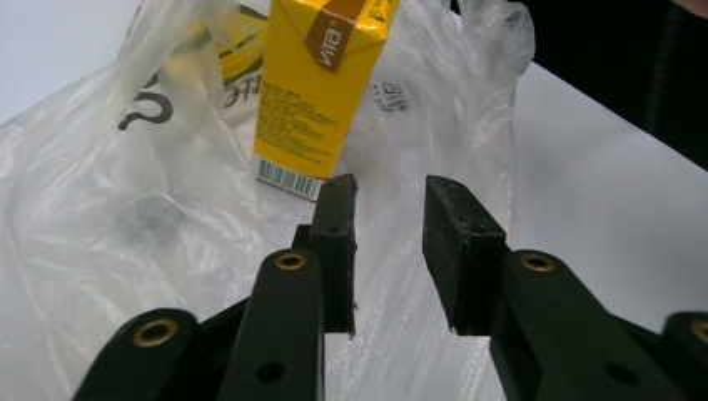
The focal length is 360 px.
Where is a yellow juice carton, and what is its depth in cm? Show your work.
Location: (323, 82)
Endpoints: (262, 69), (359, 101)
Apparent size = sqrt((359 - 262)^2 + (101 - 69)^2) = 102 px
Actual size: about 3.9 cm
Distance = focal length * actual size / apparent size = 360 * 3.9 / 102 = 13.8 cm
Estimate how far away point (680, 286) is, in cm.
24.9
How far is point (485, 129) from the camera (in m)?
0.27
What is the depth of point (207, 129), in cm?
19.2
